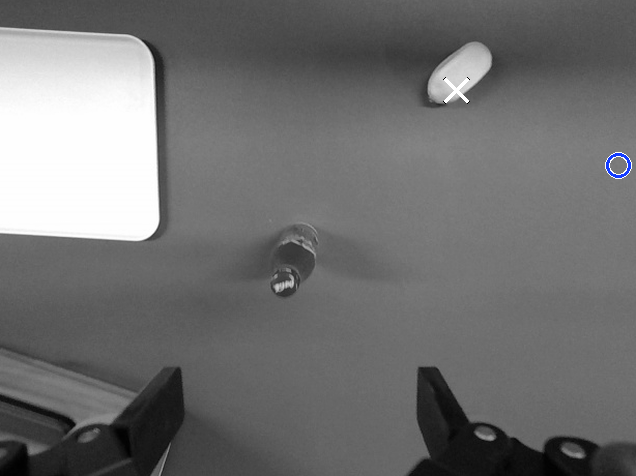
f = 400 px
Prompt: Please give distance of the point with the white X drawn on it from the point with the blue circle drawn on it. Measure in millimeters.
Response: 262mm

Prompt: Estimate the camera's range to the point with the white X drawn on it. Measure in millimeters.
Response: 478mm

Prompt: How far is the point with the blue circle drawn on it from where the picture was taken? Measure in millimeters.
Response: 536mm

